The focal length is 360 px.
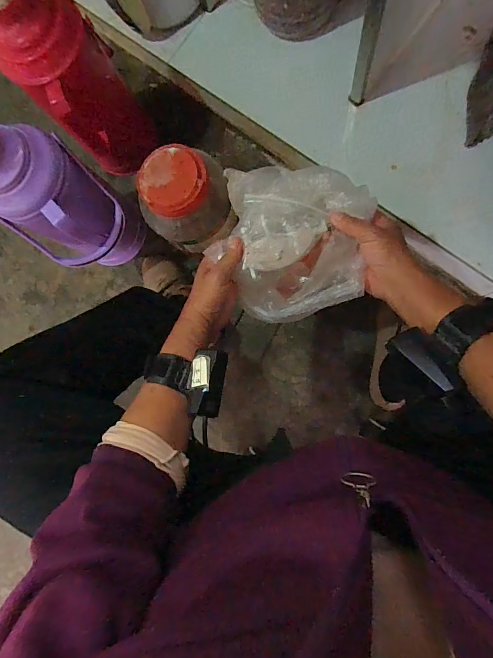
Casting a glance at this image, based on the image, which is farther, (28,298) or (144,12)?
(28,298)

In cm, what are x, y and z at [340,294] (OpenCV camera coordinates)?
(10.7, -4.0, 41.2)

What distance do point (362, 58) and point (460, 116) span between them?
8.22 inches

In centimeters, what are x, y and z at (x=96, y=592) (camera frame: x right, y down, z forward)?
(-10.0, 17.5, 23.9)

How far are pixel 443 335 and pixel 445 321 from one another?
0.013m

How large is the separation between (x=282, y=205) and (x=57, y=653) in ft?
1.388

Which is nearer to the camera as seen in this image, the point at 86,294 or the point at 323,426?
the point at 323,426

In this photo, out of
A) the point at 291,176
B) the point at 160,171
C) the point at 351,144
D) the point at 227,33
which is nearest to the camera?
the point at 291,176

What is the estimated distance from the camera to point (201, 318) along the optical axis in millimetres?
416

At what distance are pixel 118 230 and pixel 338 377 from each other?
20.34 inches

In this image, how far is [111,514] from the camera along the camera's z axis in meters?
0.295

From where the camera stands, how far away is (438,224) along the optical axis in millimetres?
651

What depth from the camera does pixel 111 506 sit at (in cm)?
30.1

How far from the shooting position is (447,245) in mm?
644

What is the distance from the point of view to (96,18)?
29.90 inches

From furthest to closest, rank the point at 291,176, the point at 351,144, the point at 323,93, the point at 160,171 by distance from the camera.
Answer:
the point at 323,93 > the point at 351,144 > the point at 160,171 > the point at 291,176

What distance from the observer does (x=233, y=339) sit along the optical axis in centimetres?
76.0

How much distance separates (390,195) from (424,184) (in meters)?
0.057

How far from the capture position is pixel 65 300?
2.739 feet

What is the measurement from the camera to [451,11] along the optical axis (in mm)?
647

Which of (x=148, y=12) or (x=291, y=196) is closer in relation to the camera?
(x=291, y=196)

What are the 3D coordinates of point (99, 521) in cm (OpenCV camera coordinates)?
(-11.8, 15.4, 28.8)
